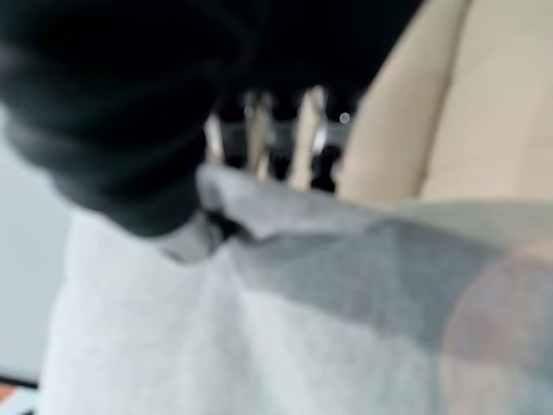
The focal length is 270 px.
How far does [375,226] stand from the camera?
104mm

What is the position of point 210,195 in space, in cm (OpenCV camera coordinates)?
(-2.2, -1.0, 11.2)

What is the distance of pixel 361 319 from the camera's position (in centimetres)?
9.3

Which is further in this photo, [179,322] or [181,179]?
[179,322]

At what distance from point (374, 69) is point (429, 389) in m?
0.095

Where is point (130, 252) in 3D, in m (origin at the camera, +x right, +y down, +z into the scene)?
(-0.058, 0.014, 0.121)

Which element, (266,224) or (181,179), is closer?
(181,179)

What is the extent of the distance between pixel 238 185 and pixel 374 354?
7.8 centimetres

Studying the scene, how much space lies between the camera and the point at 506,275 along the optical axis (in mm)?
93

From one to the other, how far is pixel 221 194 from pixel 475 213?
10.1cm

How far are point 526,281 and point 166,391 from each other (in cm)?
13.0

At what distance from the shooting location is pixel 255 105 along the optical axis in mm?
107

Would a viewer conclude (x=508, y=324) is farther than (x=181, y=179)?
Yes

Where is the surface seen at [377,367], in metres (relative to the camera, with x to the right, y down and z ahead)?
(0.036, 0.047, 0.088)

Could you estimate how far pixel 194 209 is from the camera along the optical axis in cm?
7.6

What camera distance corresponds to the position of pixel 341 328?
0.093 m

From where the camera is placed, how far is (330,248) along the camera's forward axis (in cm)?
10.4

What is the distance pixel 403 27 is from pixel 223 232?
83 millimetres

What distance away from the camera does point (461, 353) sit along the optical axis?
0.087 meters

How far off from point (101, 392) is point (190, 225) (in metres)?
0.077

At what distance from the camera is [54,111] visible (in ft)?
0.142
